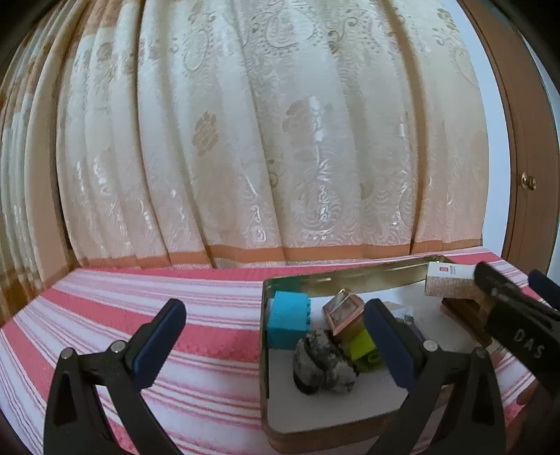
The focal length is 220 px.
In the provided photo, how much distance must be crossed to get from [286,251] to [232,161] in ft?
0.65

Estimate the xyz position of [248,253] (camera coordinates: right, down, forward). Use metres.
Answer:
(-0.049, 0.028, 0.413)

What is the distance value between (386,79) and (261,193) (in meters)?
0.32

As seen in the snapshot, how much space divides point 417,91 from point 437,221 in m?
0.27

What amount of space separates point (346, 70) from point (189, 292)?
1.662 feet

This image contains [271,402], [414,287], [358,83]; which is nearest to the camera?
[271,402]

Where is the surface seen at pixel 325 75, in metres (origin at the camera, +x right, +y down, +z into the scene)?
(0.087, -0.276, 0.274)

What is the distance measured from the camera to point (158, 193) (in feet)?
1.17

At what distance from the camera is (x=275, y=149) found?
35.1 cm

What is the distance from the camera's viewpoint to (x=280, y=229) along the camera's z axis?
0.40 m

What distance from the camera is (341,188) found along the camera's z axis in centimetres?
35.4

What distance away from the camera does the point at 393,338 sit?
0.07 metres

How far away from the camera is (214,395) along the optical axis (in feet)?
0.51

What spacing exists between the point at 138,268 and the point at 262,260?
308 millimetres

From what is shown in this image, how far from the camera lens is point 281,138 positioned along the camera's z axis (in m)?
0.34

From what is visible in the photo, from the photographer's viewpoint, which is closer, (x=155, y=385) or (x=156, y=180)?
(x=155, y=385)

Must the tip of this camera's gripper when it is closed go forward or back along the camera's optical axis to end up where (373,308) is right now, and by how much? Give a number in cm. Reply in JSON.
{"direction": "back", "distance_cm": 3.9}

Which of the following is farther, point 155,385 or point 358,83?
point 358,83

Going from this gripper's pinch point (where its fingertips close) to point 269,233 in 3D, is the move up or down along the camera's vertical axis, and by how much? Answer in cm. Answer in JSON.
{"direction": "up", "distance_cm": 4.5}

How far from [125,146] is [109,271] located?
12.42 inches

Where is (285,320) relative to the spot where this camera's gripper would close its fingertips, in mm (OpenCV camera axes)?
(12, 48, 75)

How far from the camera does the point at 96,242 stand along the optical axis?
0.42 m

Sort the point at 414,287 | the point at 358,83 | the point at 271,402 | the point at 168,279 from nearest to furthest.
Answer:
the point at 271,402
the point at 414,287
the point at 358,83
the point at 168,279

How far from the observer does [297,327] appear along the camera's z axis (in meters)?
0.20

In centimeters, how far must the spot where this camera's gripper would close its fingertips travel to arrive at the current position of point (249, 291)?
21.7

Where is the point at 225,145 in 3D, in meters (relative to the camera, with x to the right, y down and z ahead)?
(-0.083, -0.160, 0.334)

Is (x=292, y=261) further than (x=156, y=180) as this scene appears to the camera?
Yes
